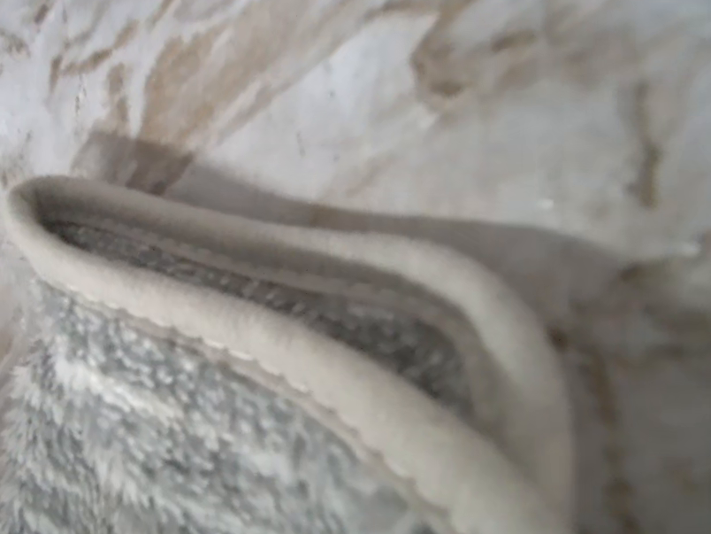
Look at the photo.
How far back from the lens is the point at (347, 118)? A rough figure will do.
8 cm
closer one? the point at (52, 90) / the point at (282, 24)
the point at (282, 24)
What's the camera depth reading for the point at (222, 185)? A rough figure will do.
9 cm
Depth of the point at (118, 527) from the viewer? A rough figure will do.
10 cm
